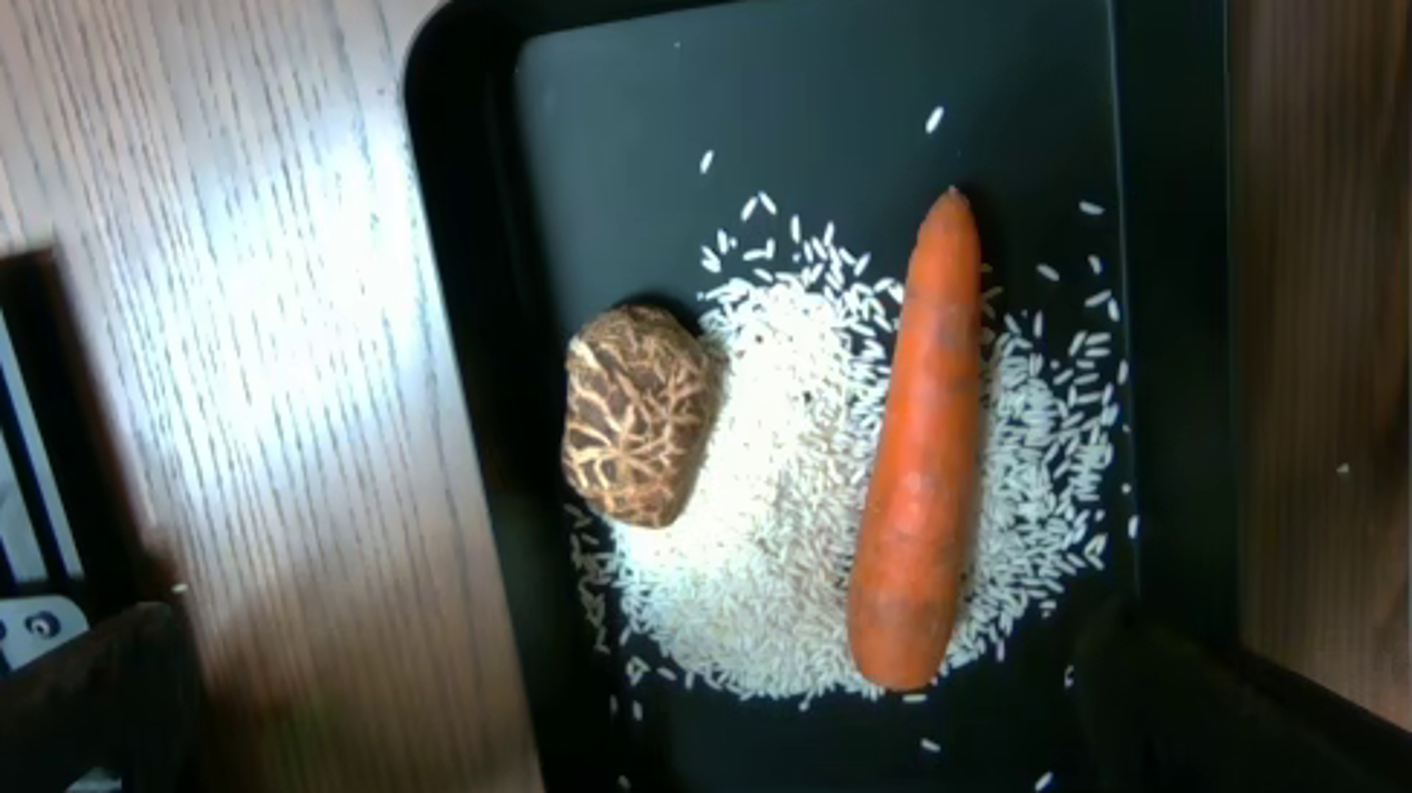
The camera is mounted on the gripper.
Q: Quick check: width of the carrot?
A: 25mm
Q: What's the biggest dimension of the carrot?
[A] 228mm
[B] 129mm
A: [B]
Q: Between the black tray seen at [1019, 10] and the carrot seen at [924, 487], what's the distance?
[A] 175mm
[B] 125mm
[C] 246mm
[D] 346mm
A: [B]
